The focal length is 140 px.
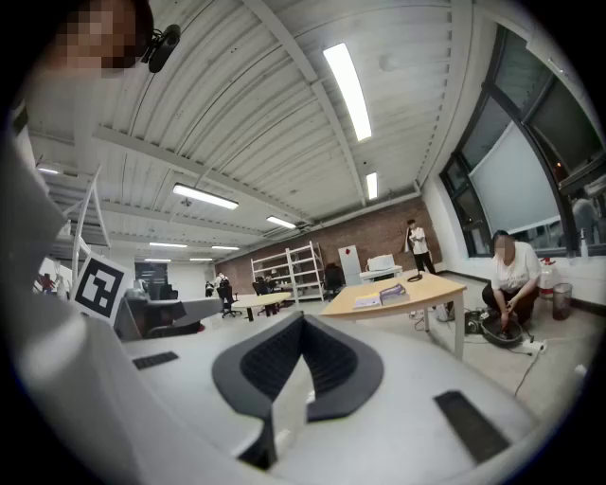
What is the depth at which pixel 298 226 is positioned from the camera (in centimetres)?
508.3

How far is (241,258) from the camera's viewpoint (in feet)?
19.17

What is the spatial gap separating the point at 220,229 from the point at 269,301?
10.207 feet

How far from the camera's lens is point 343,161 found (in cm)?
242.8

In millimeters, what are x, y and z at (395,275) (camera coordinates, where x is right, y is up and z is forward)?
(2063, -762, 2779)

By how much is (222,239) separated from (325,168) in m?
4.74

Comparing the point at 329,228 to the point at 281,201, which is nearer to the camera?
the point at 281,201

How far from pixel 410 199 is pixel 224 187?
5055mm

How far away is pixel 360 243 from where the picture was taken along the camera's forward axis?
178.67 inches

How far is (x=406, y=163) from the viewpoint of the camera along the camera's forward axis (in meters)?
2.60

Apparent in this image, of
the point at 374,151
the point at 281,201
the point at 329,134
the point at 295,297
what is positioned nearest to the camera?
the point at 329,134

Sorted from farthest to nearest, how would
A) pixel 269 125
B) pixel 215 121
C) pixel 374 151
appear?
pixel 374 151, pixel 269 125, pixel 215 121

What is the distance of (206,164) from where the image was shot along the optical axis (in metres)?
1.81

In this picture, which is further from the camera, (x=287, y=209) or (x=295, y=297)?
(x=295, y=297)

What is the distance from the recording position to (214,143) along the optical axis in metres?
1.52

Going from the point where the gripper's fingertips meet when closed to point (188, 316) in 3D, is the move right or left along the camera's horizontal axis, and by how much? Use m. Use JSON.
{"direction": "left", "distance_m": 0.137}

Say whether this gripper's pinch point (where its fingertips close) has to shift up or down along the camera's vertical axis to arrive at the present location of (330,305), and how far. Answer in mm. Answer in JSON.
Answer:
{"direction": "down", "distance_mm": 506}

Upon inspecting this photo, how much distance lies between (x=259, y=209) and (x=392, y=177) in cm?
364.6

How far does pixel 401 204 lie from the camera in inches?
155.51

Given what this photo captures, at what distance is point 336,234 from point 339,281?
5.410 feet

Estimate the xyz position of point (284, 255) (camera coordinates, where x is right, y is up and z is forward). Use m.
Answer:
(-0.662, -0.551, 5.332)

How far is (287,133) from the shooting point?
1.67 metres

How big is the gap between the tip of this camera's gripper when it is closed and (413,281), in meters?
1.48

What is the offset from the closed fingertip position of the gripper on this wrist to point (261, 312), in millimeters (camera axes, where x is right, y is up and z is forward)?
(-1209, -2109, 3858)

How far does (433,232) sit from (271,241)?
5.63 meters

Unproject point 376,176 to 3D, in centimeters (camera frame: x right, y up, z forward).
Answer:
(144.7, 124.9, 245.5)

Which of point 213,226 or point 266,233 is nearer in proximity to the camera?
point 213,226
